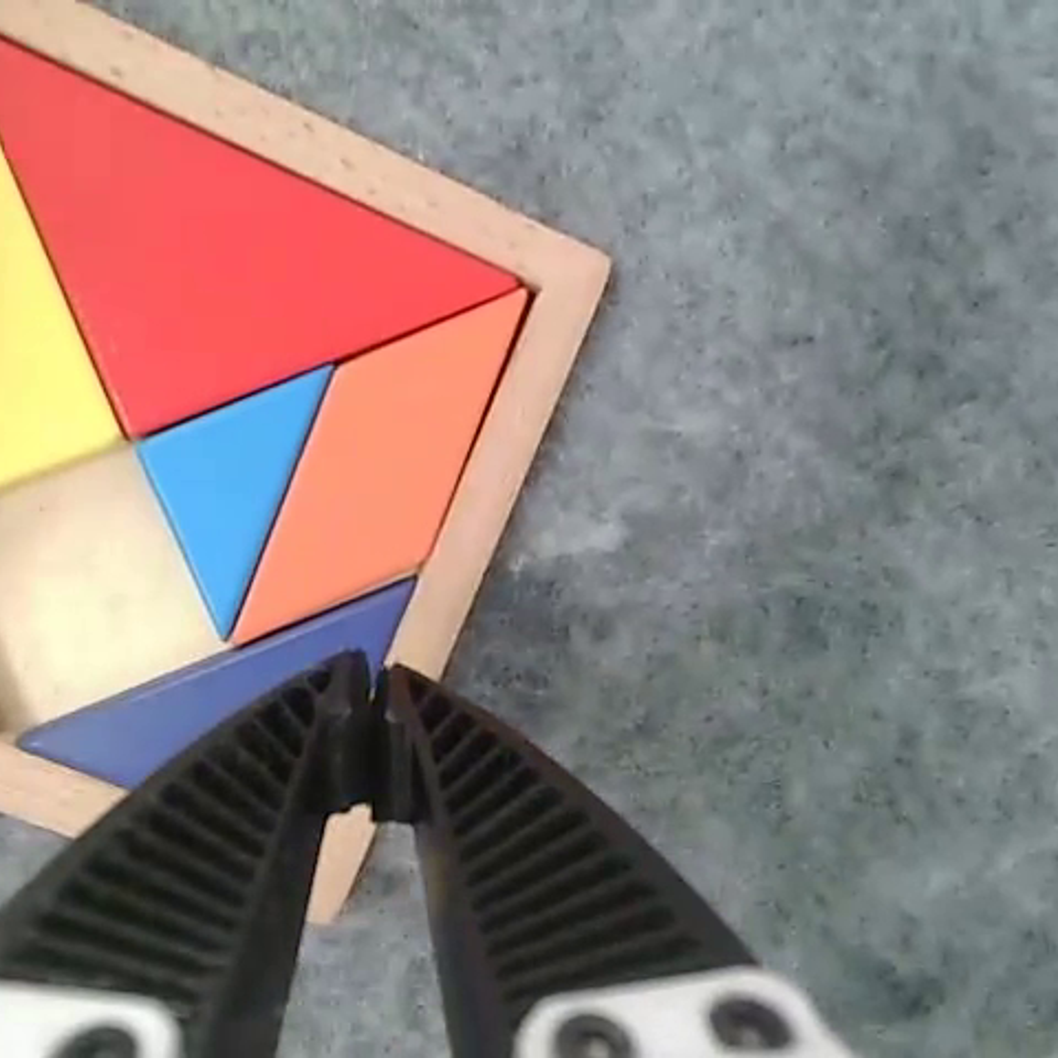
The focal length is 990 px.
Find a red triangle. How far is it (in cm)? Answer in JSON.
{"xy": [219, 276], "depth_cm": 15.7}
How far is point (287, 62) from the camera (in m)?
0.169
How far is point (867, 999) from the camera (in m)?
0.183
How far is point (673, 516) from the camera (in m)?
0.177
